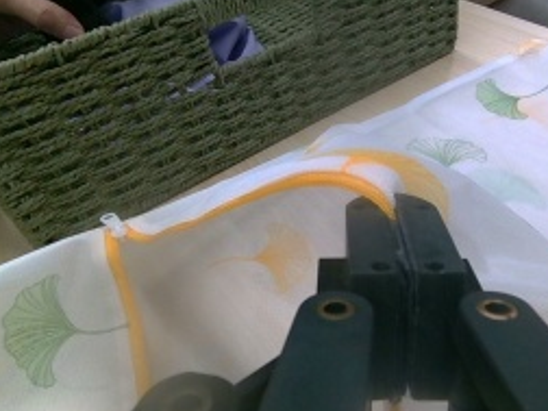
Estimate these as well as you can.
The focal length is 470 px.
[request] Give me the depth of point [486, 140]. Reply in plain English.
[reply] In this image, the depth of point [486, 140] is roughly 32.4 cm.
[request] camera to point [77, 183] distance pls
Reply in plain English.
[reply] The z-distance from the camera to point [77, 183] is 31.0 cm.
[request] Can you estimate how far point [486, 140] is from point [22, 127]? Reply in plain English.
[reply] The direct distance between point [22, 127] and point [486, 140] works out to 29.2 cm.
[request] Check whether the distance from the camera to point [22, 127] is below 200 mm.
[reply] No
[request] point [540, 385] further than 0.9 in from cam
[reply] Yes
